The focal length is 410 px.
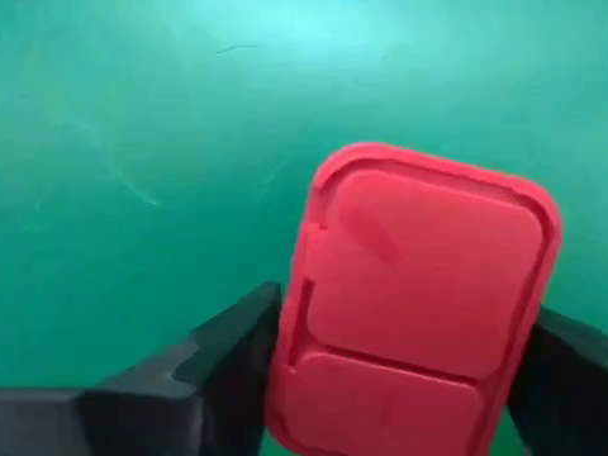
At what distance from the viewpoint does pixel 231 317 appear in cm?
8.5

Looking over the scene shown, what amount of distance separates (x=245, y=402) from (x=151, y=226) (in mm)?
108

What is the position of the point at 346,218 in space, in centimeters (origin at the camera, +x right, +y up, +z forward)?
(0.8, 0.2, 7.6)

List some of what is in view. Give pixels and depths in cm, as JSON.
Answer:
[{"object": "red lid", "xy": [421, 291], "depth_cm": 7.7}]

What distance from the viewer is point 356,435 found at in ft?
0.272

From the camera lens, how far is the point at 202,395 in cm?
6.0

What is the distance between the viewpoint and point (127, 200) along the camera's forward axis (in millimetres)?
169

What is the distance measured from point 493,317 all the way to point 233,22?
13.3 centimetres

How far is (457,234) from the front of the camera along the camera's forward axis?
7.4 centimetres

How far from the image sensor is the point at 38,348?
18.7cm

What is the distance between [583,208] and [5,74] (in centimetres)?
22.3

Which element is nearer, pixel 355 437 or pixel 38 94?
pixel 355 437

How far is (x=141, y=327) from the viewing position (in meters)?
0.179

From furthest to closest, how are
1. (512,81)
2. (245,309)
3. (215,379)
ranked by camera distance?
(512,81) → (245,309) → (215,379)

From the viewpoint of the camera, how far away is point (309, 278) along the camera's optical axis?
8.0cm

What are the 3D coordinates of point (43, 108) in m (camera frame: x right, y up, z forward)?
(-0.098, 0.045, 0.166)

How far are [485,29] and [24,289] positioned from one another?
208 mm

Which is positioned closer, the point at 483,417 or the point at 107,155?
the point at 483,417
